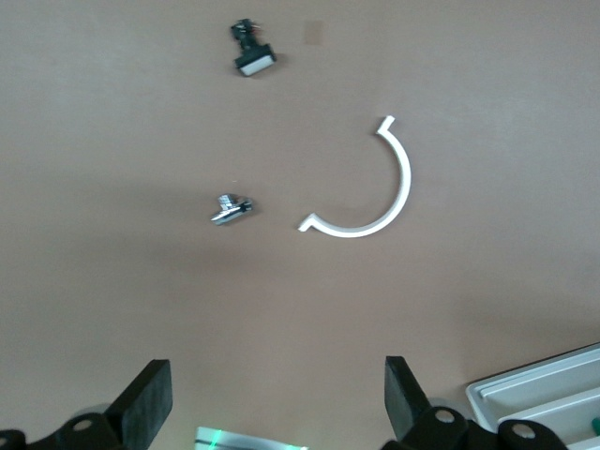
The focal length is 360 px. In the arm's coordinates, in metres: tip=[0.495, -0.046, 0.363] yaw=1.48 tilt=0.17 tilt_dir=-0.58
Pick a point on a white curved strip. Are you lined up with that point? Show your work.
White curved strip: pixel (313, 220)
Spot straight below the gripper: (315, 212)
Gap right in the picture ~ -0.001 m
Gap up in the picture ~ -0.008 m
Picture right, in the arm's axes = (cos(yaw), sin(yaw)) = (cos(1.48), sin(1.48)) = (0.091, 0.996)
Picture up, in the arm's axes = (-sin(yaw), cos(yaw)) = (-0.996, 0.091)
Move = gap right * picture right + gap up * picture up = -0.001 * (0.091, 0.996) + (-0.008) * (-0.996, 0.091) = (0.008, -0.002) m
Target = tip + move = (0.495, -0.046) + (0.008, -0.002) = (0.503, -0.048) m
Distance to move = sqrt(0.008**2 + (-0.002)**2) = 0.008 m
Lined up (within 0.02 m)? 0.008 < 0.02, so yes
